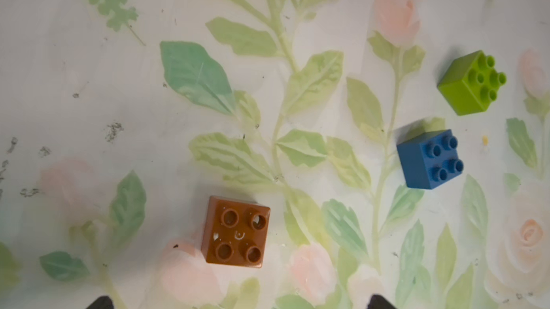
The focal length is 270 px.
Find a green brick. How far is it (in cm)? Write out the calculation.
Location: (471, 83)
Edge pixels: (456, 59), (489, 104)
Span in pixels = √((489 − 456)² + (104 − 59)²) = 56 px
Physical span ≈ 4.1 cm
Distance = focal length × physical span ÷ span in pixels = 270 × 4.1 ÷ 56 = 19.8 cm
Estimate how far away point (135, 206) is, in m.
0.146
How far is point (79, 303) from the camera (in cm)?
13.7
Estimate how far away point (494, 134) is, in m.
0.230
